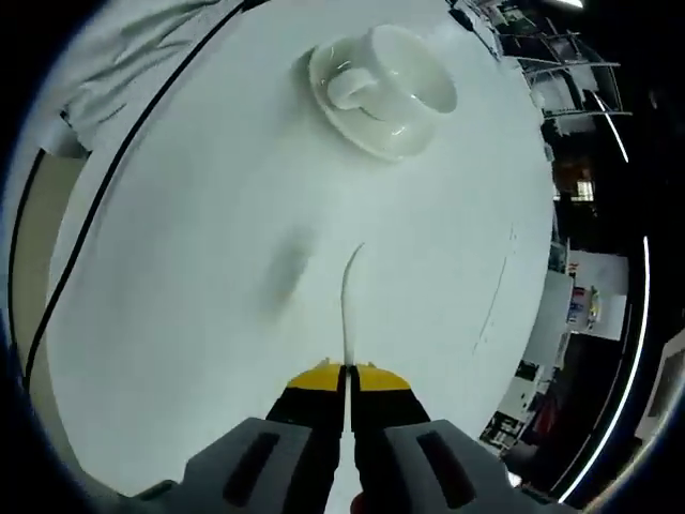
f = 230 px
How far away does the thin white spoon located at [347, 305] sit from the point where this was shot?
Estimated at 20.3 cm.
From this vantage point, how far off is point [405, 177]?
Maybe 22.4 cm.
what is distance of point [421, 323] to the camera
The depth is 26.0 cm.
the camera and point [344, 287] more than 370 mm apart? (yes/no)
no
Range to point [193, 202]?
It's 13.0 cm away.
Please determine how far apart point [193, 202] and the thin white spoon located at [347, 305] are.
About 15.5 cm, straight-line.
